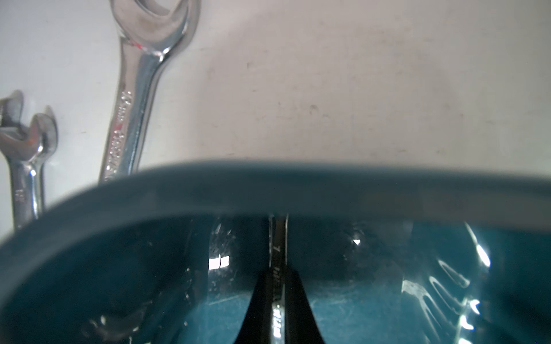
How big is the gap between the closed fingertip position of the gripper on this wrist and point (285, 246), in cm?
1.9

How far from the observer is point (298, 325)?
62 mm

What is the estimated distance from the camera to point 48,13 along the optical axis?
0.245 feet

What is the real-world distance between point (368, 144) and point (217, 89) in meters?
0.07

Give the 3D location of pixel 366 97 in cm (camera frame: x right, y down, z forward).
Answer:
(3.5, -2.7, 7.7)

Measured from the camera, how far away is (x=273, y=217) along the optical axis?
0.288ft

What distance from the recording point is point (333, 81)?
0.249 ft

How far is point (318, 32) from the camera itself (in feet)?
0.24

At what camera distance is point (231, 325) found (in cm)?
9.3

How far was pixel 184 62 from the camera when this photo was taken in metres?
0.08

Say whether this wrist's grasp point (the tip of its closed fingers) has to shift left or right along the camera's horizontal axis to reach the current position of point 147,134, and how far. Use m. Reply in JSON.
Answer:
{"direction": "left", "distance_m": 0.055}

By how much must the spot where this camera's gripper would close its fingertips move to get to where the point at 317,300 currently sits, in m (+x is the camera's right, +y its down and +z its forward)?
(0.019, 0.008, -0.003)

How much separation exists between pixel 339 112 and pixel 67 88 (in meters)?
0.11

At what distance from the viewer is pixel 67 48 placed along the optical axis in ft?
0.25

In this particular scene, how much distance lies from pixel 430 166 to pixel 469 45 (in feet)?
0.14

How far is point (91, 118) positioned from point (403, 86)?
0.422 ft

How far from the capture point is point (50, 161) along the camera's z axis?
8.5 centimetres

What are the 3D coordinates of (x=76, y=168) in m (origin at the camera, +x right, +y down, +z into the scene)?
(-0.089, -0.001, 0.085)

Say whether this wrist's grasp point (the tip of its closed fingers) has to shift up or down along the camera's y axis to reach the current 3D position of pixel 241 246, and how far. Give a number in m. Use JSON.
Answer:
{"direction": "up", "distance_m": 0.018}

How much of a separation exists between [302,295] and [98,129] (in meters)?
0.11

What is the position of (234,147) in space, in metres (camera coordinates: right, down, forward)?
(-0.018, -0.009, 0.082)

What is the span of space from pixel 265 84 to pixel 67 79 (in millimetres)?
81
